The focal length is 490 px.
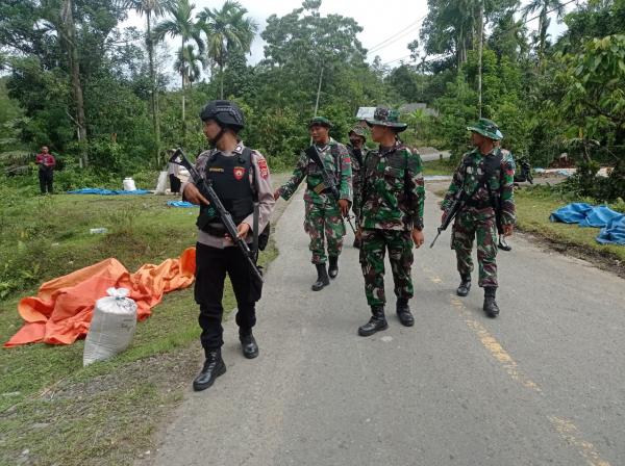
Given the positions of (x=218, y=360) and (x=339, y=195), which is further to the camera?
(x=339, y=195)

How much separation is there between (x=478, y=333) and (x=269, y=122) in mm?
28232

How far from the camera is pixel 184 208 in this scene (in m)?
12.6

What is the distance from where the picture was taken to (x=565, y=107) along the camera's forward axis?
395 inches

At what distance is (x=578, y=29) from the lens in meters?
22.8

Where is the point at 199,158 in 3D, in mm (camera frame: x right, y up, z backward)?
(-838, 552, -3607)

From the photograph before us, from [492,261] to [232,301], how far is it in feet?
9.05

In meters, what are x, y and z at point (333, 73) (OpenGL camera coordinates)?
(1.53, 11.47, -34.91)

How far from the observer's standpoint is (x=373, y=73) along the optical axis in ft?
146

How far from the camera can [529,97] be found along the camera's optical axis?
631 inches

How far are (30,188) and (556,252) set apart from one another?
16665 mm

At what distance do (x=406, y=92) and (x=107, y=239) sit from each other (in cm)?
5538

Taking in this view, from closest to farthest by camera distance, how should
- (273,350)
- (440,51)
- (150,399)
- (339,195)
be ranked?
(150,399) < (273,350) < (339,195) < (440,51)

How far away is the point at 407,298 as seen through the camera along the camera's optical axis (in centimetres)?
456

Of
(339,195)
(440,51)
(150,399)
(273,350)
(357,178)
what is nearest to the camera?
(150,399)

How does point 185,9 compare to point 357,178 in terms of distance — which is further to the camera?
point 185,9

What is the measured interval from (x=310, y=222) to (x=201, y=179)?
8.50 feet

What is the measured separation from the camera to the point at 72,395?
11.7 feet

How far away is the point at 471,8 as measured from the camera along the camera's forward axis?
115ft

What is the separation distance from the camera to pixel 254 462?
8.69 ft

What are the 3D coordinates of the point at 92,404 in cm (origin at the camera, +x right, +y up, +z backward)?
(-151, -118, -334)

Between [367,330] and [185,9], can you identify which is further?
[185,9]

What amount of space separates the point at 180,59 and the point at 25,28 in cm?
1454
